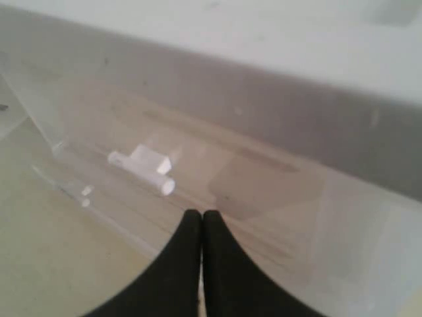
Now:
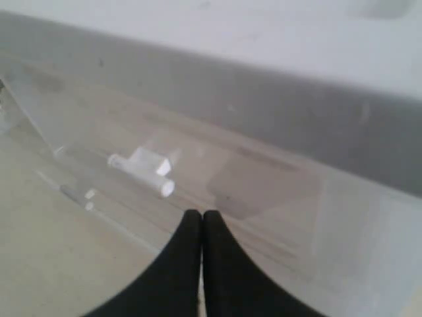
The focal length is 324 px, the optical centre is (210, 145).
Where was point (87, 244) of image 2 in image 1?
[82, 241]
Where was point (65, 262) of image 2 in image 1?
[60, 258]
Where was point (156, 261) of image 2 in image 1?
on the gripper
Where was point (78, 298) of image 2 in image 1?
[72, 294]
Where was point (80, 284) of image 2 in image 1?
[75, 280]
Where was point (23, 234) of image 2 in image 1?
[18, 228]
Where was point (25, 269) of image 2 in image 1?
[19, 264]
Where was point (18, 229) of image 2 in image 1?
[13, 224]
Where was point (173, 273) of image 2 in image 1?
on the gripper
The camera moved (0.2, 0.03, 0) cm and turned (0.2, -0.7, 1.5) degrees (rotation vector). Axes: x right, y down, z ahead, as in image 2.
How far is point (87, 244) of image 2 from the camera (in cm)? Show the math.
Same point in image 1: (82, 241)
Lens distortion: small
Without the rotation = (82, 241) rotated by (-0.2, 0.7, -1.5) degrees = (89, 245)
Disparity in x = 89 - 87 = 2 px, too small to triangulate
Depth by eye ~ 31.9 cm
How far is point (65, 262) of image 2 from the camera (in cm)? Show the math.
Same point in image 1: (60, 258)
Lens distortion: small
Without the rotation = (60, 258) rotated by (-0.2, 0.7, -1.5) degrees = (68, 262)
Disparity in x = 68 - 65 = 3 px, too small to triangulate
Depth by eye ~ 30.8 cm
